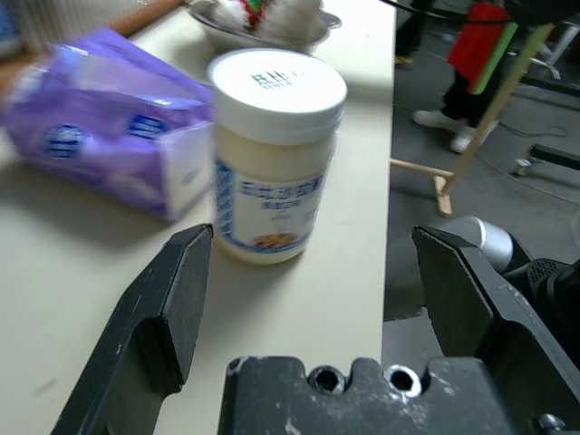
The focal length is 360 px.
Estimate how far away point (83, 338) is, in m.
0.15
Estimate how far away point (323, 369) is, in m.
0.06
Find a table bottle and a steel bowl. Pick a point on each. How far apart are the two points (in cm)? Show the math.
Table bottle: at (271, 163), depth ≈ 14.5 cm
Steel bowl: at (233, 39), depth ≈ 33.8 cm
Gap across the image ≈ 15.6 cm
Depth gap = 33.8 - 14.5 = 19.3 cm
Straight-line distance = √(gap across the image² + depth gap²) = √(15.6² + 19.3²) = 24.8 cm
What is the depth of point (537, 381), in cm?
6.4
